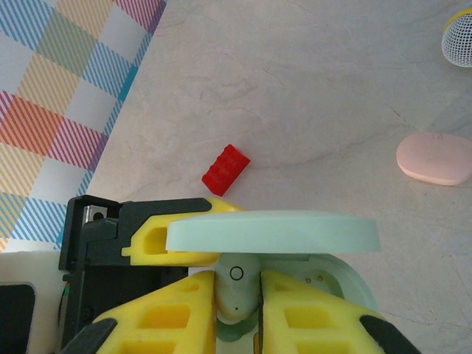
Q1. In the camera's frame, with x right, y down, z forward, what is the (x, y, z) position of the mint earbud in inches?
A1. (0.1, 1.2, 3.3)

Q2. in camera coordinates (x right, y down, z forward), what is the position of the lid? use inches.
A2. (0.4, 0.5, 2.5)

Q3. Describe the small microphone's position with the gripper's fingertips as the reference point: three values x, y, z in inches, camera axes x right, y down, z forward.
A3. (7.7, -6.1, 6.2)

